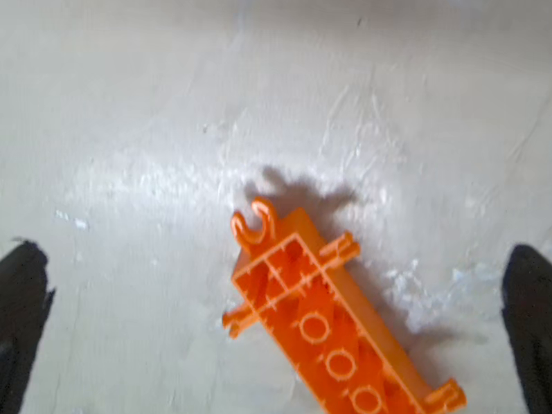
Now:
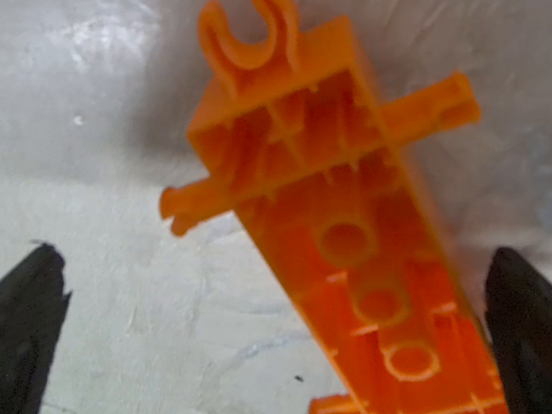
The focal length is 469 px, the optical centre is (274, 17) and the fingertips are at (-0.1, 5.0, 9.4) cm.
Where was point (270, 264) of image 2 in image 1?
[279, 345]
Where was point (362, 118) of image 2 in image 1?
[307, 260]
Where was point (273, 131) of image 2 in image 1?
[269, 273]
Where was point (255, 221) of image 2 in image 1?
[269, 323]
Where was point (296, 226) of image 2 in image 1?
[288, 322]
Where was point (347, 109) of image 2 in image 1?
[301, 256]
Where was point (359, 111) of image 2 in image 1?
[305, 257]
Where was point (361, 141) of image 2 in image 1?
[309, 272]
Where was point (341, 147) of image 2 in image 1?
[301, 276]
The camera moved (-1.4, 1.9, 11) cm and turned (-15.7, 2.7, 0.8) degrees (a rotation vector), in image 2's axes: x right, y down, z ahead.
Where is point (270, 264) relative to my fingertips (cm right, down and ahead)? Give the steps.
Same point in image 1: (279, 345)
Lens distortion: small, but non-square pixels can throw off triangulation
Estimated depth ≈ 8.3 cm
Right of the camera ≈ -0.1 cm
Down from the camera ≈ 4.1 cm
Offset = (right, down, depth) - fingertips = (-0.1, 4.1, 8.3) - (-0.1, 5.0, 9.4) = (0.0, -0.9, -1.1) cm
Would closing now pinch that exact spot? maybe
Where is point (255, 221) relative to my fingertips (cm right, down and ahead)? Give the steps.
Same point in image 1: (269, 323)
Lens distortion: small, but non-square pixels can throw off triangulation
Estimated depth ≈ 8.2 cm
Right of the camera ≈ -0.3 cm
Down from the camera ≈ 3.3 cm
Offset = (right, down, depth) - fingertips = (-0.3, 3.3, 8.2) - (-0.1, 5.0, 9.4) = (-0.2, -1.7, -1.2) cm
Would closing now pinch that exact spot? no
